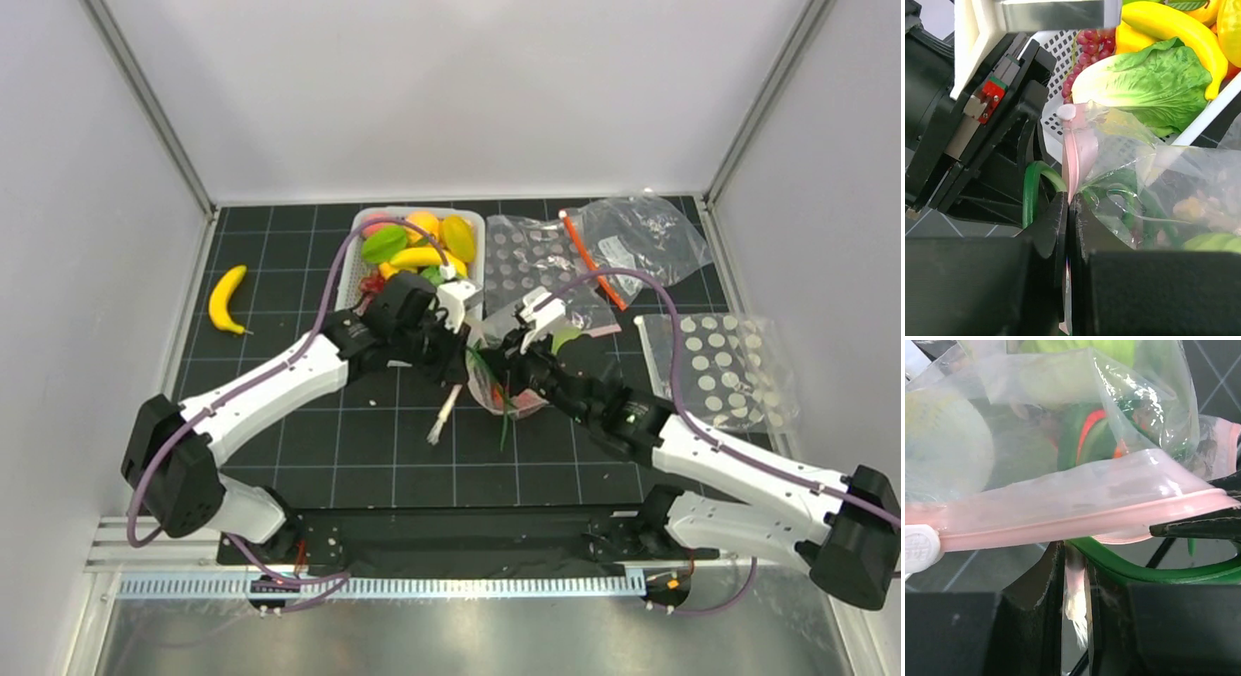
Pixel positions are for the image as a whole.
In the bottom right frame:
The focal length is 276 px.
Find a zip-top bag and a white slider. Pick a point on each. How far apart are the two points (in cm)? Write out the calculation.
Zip-top bag: at (1031, 444), depth ≈ 10.8 cm
White slider: at (911, 547), depth ≈ 8.3 cm
Gap across the image ≈ 4.9 cm
Depth gap = 10.8 - 8.3 = 2.5 cm
Distance = √(gap across the image² + depth gap²) = √(4.9² + 2.5²) = 5.5 cm
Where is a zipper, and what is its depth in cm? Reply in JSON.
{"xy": [1066, 522], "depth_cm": 7.6}
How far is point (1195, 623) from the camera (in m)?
0.03
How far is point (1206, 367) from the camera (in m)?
0.35
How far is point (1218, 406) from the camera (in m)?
0.37
